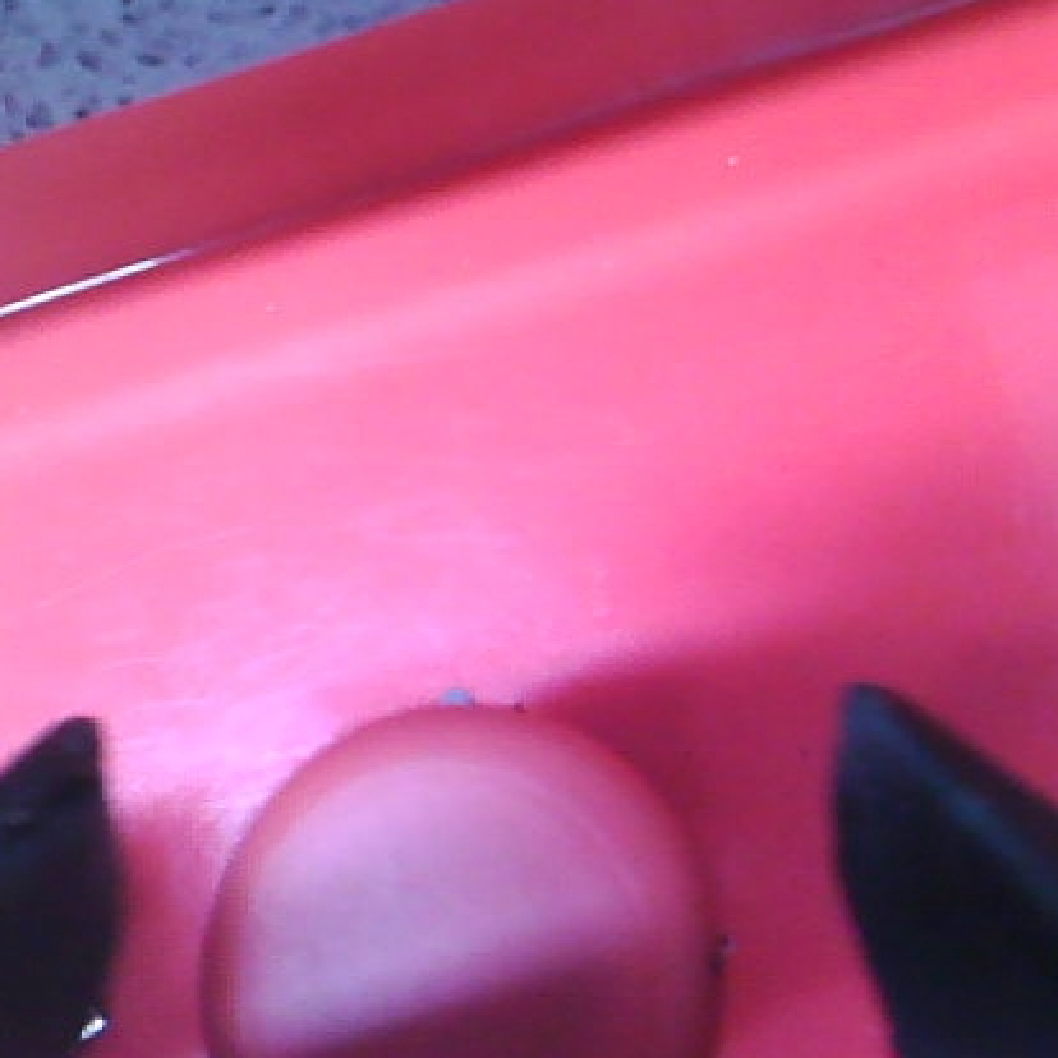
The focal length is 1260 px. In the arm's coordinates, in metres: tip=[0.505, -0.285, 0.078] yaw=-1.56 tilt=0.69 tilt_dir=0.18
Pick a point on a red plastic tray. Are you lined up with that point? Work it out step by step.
Red plastic tray: at (785, 384)
Going straight down, the gripper lands at: (494, 802)
Gap right in the image ≈ 0.036 m
Gap up in the image ≈ 0.057 m
Image right, in the arm's axes = (cos(yaw), sin(yaw)) = (cos(-1.56), sin(-1.56)) = (0.011, -1.000)
Image up, in the arm's axes = (-sin(yaw), cos(yaw)) = (1.000, 0.011)
Move = gap right * image right + gap up * image up = 0.036 * (0.011, -1.000) + 0.057 * (1.000, 0.011) = (0.057, -0.035) m
Target = tip + move = (0.505, -0.285) + (0.057, -0.035) = (0.562, -0.320) m
Length of the move = sqrt(0.057^2 + (-0.035)^2) = 0.067 m
Lined up (within 0.02 m)? 0.067 >= 0.02, so no
